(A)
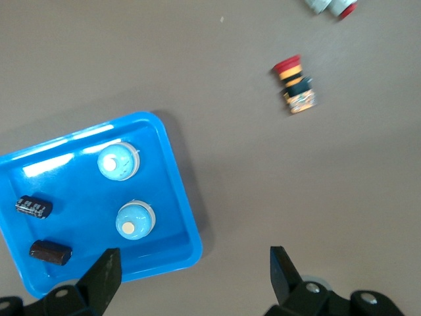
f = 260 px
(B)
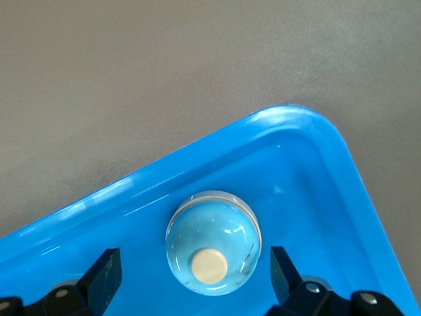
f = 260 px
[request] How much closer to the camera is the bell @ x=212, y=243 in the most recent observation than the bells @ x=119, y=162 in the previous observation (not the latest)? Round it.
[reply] 25 centimetres
